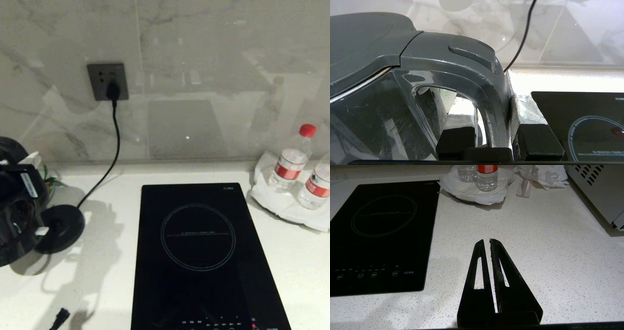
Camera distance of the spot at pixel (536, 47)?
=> 42.1 centimetres
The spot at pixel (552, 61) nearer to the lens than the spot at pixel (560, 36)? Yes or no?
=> no
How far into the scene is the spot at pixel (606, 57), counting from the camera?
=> 44.9 centimetres
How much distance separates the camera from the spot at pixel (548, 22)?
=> 36.1 centimetres
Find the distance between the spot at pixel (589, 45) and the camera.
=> 41.3 centimetres
